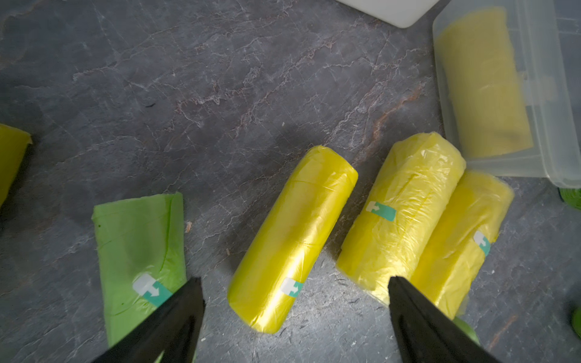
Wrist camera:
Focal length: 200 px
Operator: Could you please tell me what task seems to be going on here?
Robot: A gripper seems to be picking up or sorting wrapped items, possibly into a clear plastic container.
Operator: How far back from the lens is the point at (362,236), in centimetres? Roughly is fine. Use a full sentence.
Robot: Along the camera's viewing axis, the point at (362,236) is 17 cm out.
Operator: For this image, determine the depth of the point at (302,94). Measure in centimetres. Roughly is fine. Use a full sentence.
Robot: The point at (302,94) lies at roughly 20 cm from the camera.
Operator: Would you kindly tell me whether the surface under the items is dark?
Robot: Yes, it is dark.
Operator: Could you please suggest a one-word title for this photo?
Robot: Sorting
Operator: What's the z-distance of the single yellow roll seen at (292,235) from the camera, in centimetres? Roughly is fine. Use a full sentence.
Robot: The single yellow roll seen at (292,235) is at a depth of 15 cm.
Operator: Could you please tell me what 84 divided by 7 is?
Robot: It is 12.
